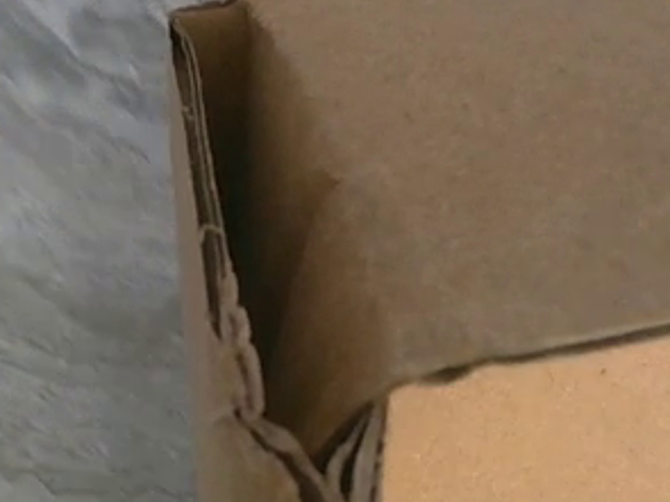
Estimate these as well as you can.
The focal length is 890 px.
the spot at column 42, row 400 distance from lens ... 0.201 meters.
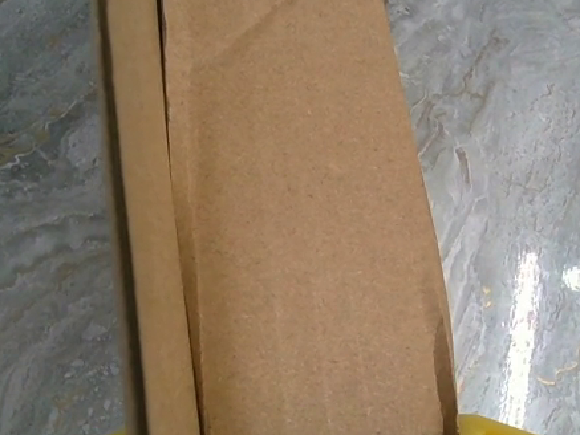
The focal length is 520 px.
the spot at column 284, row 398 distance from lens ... 0.074 meters.
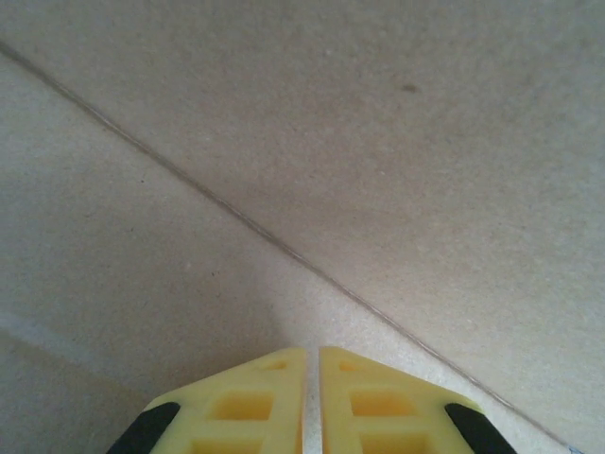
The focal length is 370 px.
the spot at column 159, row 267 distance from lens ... 0.088 meters.
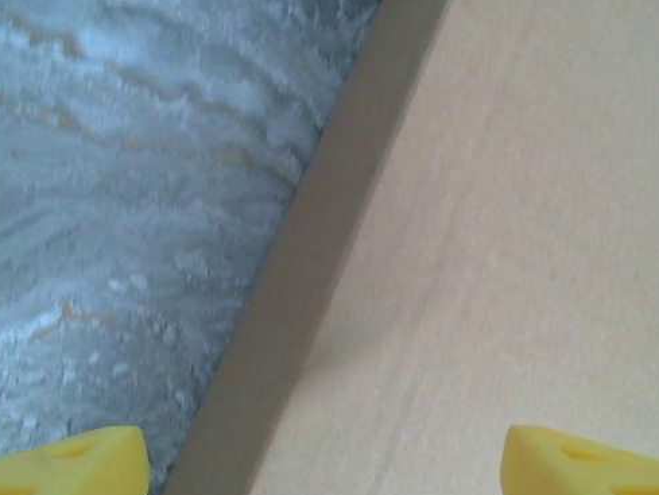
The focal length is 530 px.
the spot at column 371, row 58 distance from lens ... 0.163 meters.
